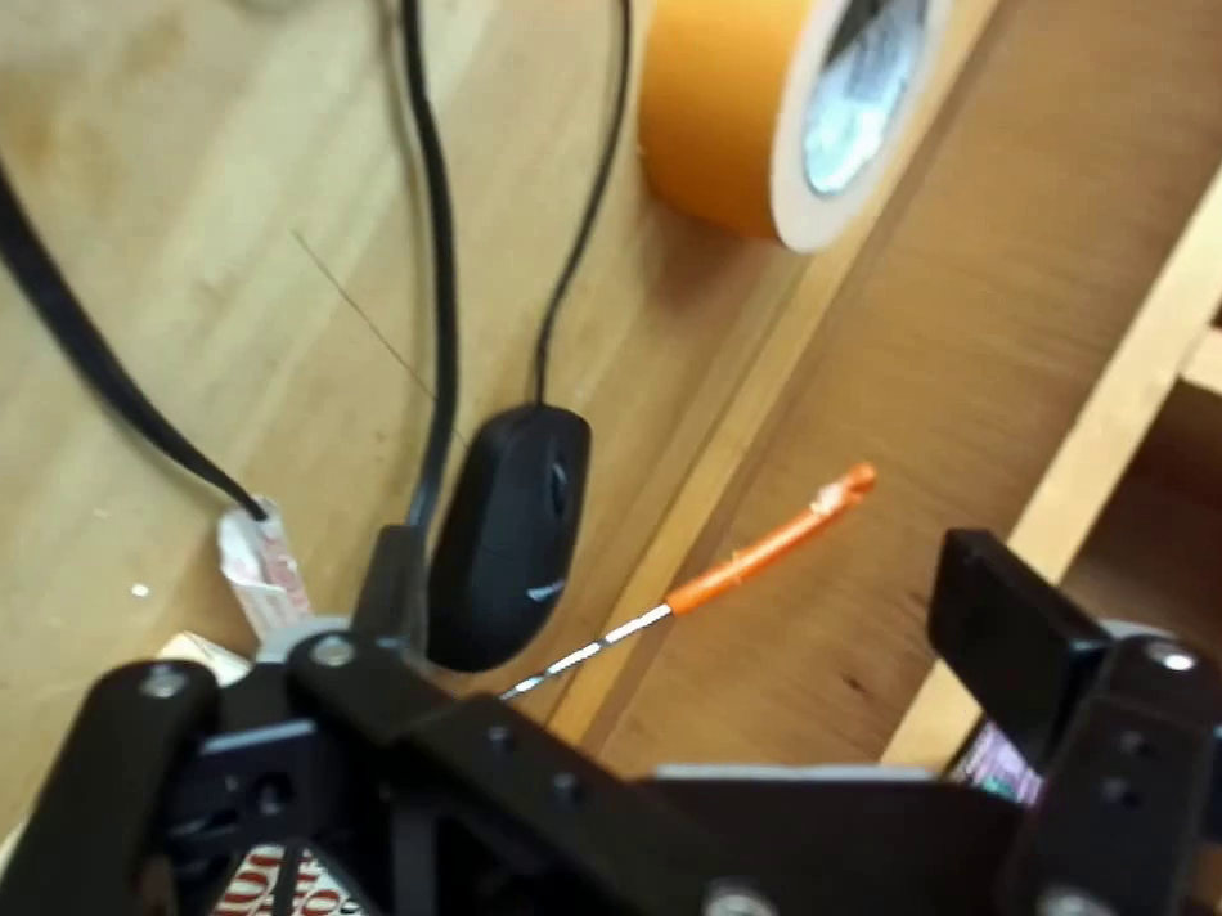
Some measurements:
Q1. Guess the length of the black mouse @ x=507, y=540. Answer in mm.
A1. 96 millimeters

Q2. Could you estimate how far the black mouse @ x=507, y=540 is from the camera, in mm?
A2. 310 millimeters

